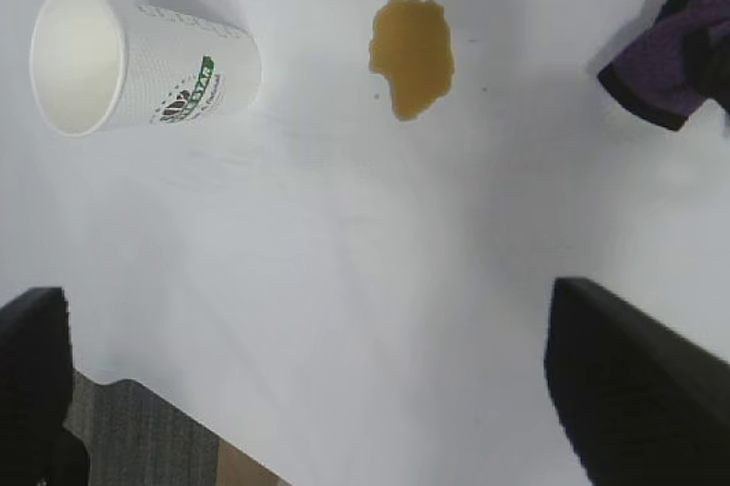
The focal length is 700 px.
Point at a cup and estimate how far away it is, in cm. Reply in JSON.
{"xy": [92, 70], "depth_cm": 38.2}
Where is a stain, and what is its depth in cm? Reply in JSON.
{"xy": [411, 54], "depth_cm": 36.6}
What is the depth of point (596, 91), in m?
0.307
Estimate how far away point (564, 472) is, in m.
0.315
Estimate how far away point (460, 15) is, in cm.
34.8
